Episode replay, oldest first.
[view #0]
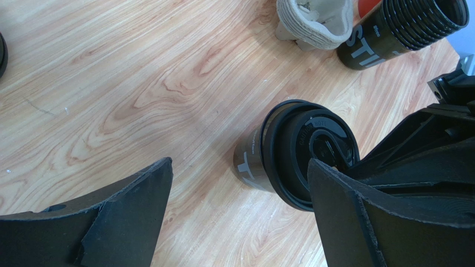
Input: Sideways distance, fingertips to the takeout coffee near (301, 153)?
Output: 4.5 cm to the right
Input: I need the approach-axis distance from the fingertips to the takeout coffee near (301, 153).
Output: 2.5 cm
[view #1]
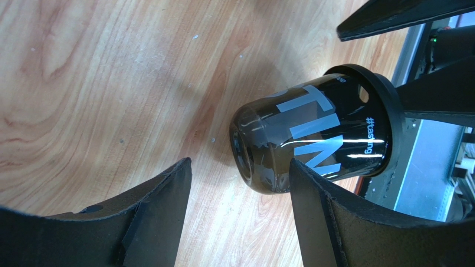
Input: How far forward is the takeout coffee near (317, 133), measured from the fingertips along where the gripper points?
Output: 1.2 cm
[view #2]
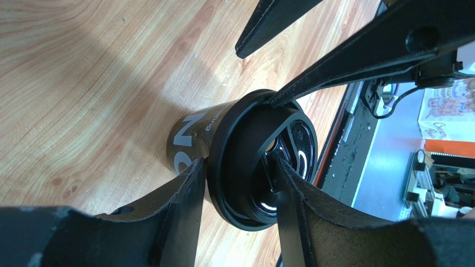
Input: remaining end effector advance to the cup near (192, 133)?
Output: 2.7 cm
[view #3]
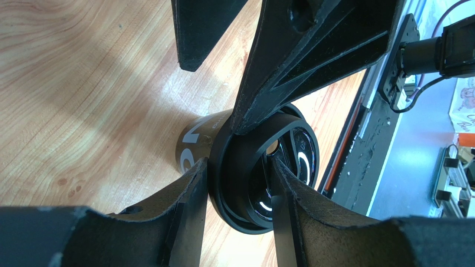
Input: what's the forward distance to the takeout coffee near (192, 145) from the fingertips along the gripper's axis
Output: 2.5 cm
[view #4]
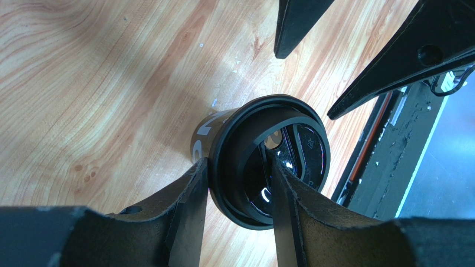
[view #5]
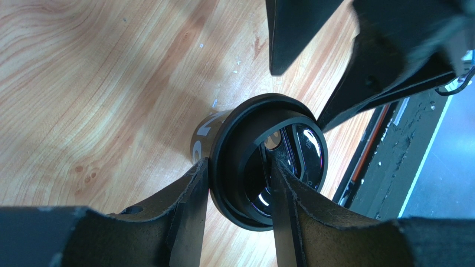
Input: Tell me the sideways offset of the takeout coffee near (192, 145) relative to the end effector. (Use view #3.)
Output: 3.4 cm to the left
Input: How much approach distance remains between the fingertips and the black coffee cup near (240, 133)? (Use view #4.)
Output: 0.8 cm
